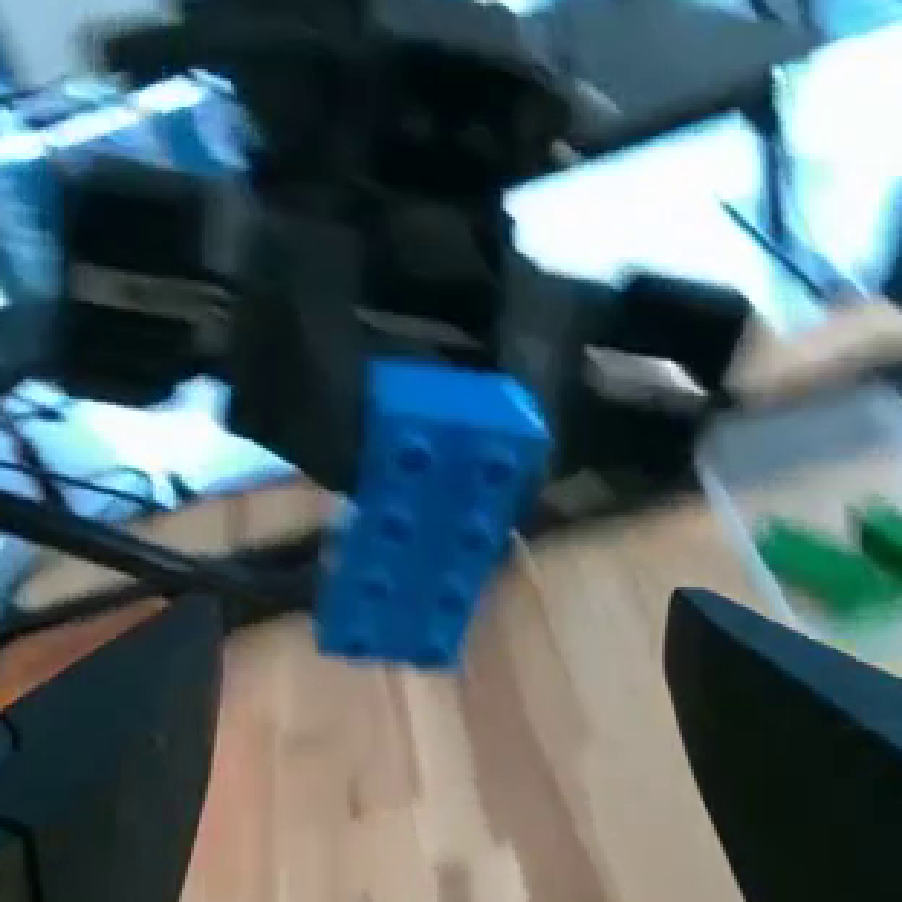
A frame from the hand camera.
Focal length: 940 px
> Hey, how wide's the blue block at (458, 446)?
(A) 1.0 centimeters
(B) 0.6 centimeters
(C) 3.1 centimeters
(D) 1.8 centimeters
C
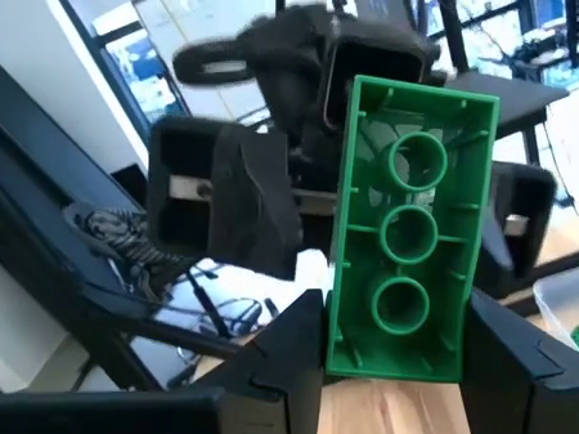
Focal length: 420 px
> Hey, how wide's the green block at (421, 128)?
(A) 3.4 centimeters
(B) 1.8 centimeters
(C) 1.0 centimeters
A
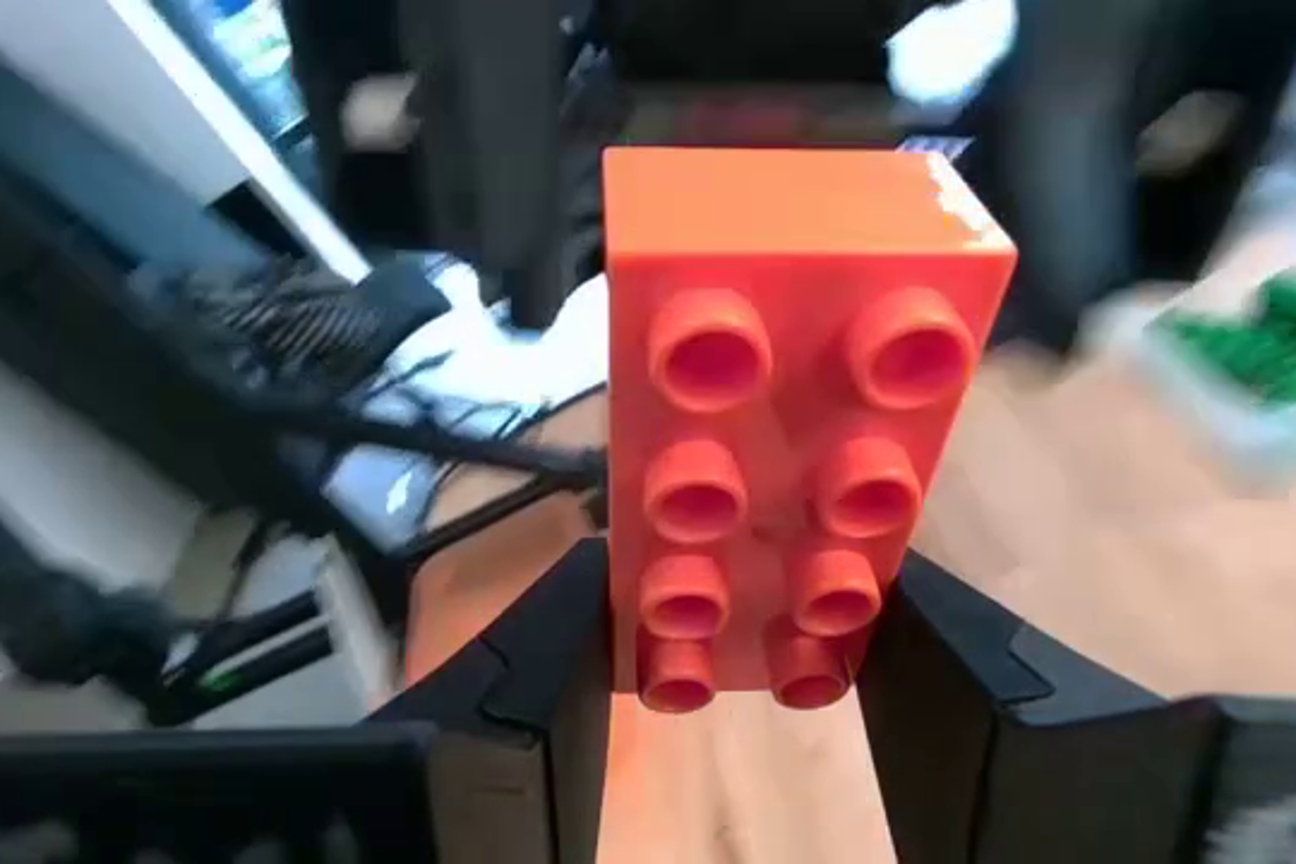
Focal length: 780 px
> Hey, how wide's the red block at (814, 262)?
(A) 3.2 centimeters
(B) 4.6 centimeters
A
